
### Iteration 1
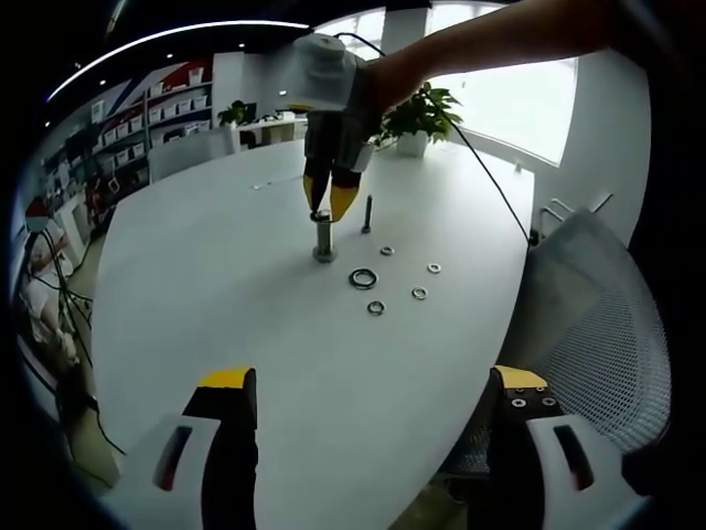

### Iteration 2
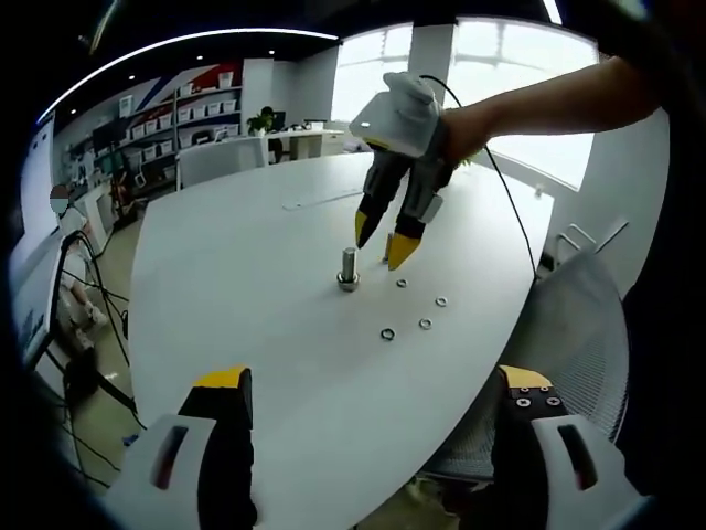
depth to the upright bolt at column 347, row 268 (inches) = 14
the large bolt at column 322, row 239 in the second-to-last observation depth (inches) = 11
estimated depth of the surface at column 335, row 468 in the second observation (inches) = 6
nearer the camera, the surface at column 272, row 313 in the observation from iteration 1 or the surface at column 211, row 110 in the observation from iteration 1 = surface at column 272, row 313 in the observation from iteration 1
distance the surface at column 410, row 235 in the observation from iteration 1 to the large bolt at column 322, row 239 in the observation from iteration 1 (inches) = 6
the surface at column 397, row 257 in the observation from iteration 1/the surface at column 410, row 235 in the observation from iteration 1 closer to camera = surface at column 397, row 257 in the observation from iteration 1
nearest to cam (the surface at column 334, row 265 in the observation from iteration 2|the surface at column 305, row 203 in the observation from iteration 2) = surface at column 334, row 265 in the observation from iteration 2
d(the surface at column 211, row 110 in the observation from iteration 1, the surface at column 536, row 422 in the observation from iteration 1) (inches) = 211
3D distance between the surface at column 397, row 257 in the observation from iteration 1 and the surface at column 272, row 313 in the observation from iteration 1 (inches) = 7
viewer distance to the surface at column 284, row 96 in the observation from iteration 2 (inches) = 151
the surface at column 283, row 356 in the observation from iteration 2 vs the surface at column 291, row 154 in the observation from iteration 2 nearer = surface at column 283, row 356 in the observation from iteration 2
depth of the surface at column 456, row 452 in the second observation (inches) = 7
